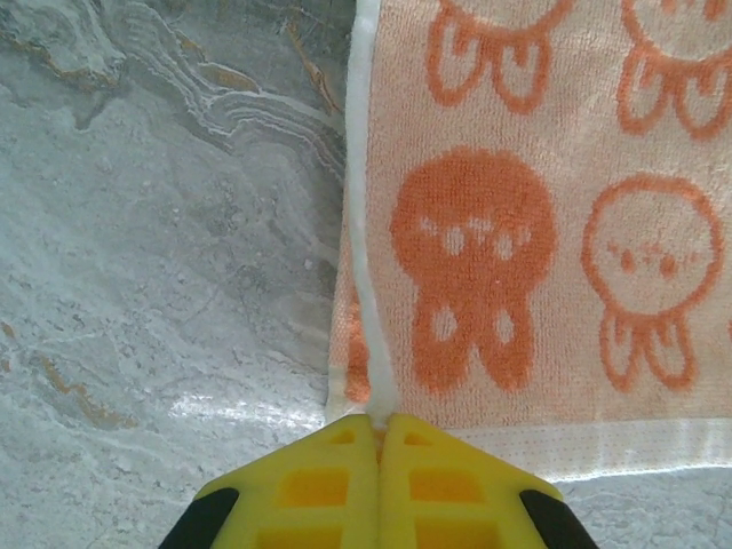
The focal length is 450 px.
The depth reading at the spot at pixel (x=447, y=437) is 0.08 metres.
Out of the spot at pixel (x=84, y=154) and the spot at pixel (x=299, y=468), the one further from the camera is the spot at pixel (x=84, y=154).
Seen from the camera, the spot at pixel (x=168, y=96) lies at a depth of 0.12 metres.
